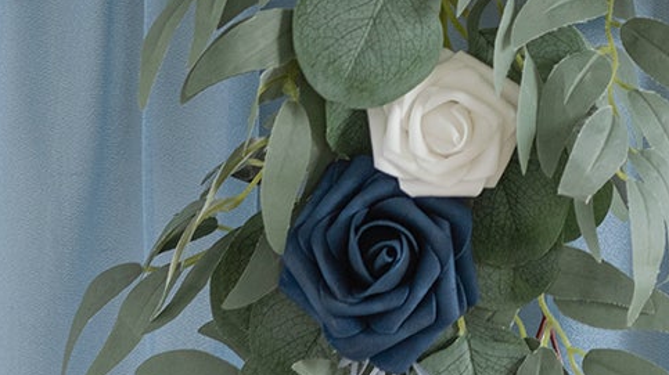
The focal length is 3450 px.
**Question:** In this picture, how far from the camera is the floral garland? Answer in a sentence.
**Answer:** I'd say 129 centimeters.

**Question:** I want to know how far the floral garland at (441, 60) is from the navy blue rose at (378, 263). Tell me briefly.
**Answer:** Best guess: 8 centimeters.

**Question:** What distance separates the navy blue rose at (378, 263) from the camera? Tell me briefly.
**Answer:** About 128 centimeters from the camera.

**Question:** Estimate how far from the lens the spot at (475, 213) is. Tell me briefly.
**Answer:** 132 centimeters, roughly.

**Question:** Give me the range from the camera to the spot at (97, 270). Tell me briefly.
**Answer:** Depth: 142 centimeters.

